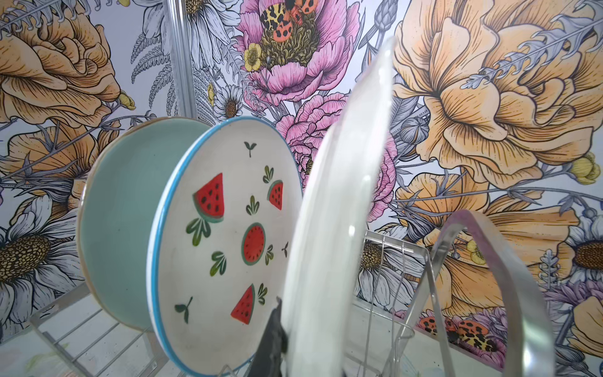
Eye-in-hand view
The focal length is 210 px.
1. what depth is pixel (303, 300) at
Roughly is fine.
0.08 m
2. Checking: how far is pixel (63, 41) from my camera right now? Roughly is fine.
0.44 m
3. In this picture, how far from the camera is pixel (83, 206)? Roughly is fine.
0.14 m
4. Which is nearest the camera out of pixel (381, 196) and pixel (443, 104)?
pixel (443, 104)
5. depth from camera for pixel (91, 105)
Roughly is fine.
0.51 m
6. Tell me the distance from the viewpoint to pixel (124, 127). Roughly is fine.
0.57 m
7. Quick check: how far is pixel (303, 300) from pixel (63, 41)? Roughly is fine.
0.70 m
